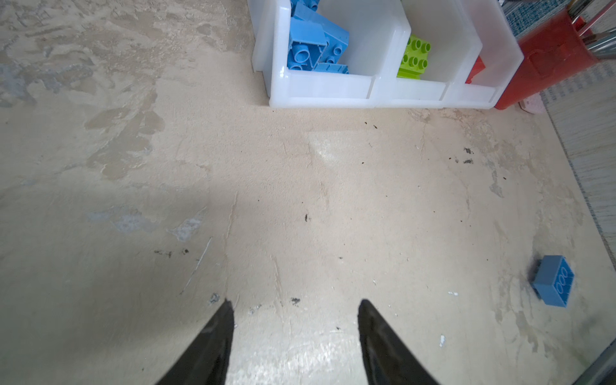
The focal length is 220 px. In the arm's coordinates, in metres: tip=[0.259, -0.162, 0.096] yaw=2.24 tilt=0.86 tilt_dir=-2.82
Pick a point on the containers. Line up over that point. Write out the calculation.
Containers: pixel (320, 90)
Spot straight below the gripper: (254, 290)
Offset right in the picture ≈ 0.040 m
Offset up in the picture ≈ 0.156 m
Picture right, in the arm's axes = (cos(yaw), sin(yaw)) = (cos(2.24), sin(2.24)) = (-0.620, 0.784)
Picture up, in the arm's axes = (-sin(yaw), cos(yaw)) = (-0.784, -0.620)
Move = offset right · picture right + offset up · picture up = 0.040 · (-0.620, 0.784) + 0.156 · (-0.784, -0.620) = (-0.147, -0.065) m
New position = tip + move = (0.259, -0.162) + (-0.147, -0.065) = (0.112, -0.227) m
Distance to move = √((-0.147)² + (-0.065)²) = 0.161 m
Lined up already (within 0.02 m)? 0.161 ≥ 0.02, so no
